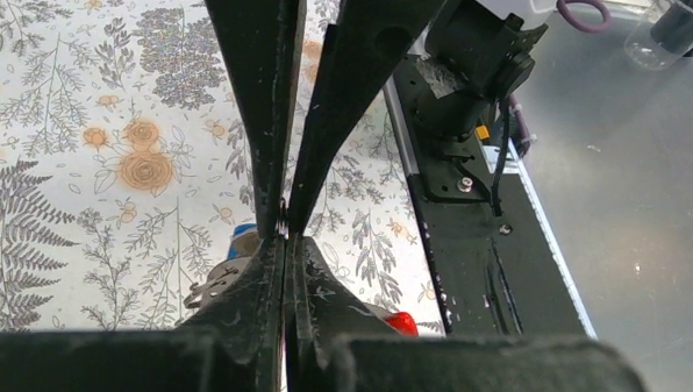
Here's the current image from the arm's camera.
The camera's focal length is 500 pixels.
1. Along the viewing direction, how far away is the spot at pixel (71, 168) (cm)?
roughly 39 cm
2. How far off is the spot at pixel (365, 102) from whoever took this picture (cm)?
roughly 11 cm
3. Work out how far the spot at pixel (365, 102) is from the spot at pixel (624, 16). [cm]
roughly 83 cm
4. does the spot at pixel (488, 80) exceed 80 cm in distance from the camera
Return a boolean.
false
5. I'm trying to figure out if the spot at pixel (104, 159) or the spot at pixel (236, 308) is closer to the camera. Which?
the spot at pixel (236, 308)
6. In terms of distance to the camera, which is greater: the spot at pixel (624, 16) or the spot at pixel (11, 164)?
the spot at pixel (624, 16)
